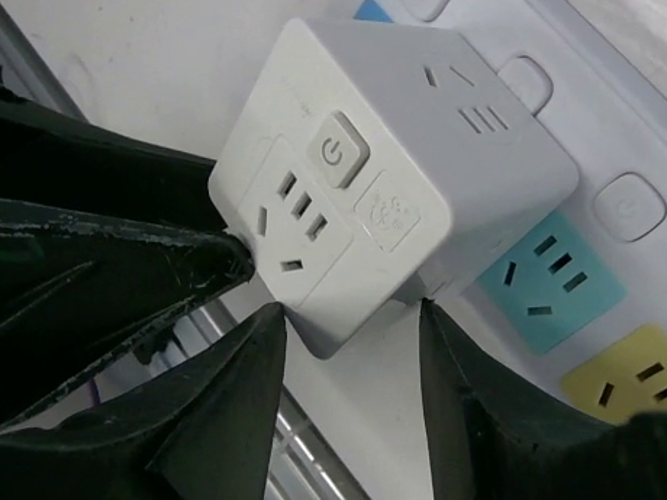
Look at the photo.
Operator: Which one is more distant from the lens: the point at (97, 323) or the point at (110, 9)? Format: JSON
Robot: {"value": "point at (110, 9)"}
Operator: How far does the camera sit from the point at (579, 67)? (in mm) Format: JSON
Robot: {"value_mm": 138}
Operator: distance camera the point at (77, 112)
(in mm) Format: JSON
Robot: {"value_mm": 405}
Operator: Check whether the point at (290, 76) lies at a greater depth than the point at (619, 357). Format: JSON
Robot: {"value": false}
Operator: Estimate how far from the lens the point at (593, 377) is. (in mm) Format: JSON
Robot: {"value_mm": 154}
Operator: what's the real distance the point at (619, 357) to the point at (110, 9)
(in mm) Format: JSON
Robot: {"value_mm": 335}
